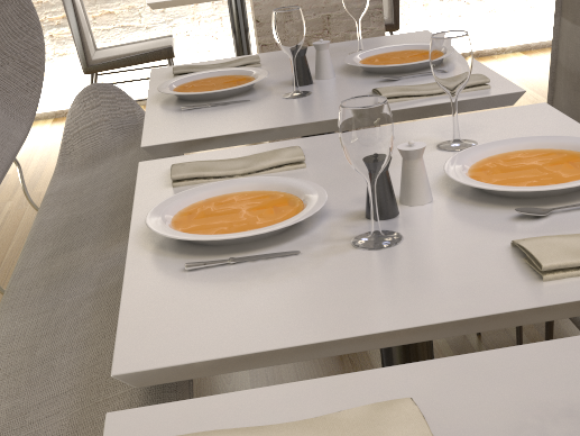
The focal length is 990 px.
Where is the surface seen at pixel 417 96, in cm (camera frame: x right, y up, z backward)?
(32, 30, -247)

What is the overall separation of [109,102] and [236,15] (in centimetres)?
217

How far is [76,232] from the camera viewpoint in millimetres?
2759

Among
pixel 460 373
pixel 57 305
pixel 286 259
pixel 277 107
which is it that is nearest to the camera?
pixel 460 373

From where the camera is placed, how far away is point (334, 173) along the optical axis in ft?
6.43

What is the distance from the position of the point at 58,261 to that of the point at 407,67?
1.08m

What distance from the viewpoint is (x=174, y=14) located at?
6.21 metres

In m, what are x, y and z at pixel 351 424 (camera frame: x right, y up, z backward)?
(0.07, -0.22, -1.06)

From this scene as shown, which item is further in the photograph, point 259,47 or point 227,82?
point 259,47

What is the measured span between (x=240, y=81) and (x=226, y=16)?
354 cm

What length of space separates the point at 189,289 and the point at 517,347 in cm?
52

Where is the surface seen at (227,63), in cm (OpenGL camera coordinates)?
(-20, 48, -312)

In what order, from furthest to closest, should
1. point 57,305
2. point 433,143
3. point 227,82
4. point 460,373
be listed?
1. point 227,82
2. point 57,305
3. point 433,143
4. point 460,373

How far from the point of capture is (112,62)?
5.41m

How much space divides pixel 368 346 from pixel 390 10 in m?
4.40

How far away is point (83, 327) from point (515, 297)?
1.07m

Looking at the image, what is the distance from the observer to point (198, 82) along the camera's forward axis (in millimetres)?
2879

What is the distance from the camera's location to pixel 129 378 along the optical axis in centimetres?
128

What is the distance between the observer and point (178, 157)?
2.21 meters

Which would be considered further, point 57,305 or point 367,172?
point 57,305

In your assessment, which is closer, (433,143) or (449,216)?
(449,216)

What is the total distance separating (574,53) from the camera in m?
3.02

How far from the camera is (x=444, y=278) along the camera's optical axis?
1.43m
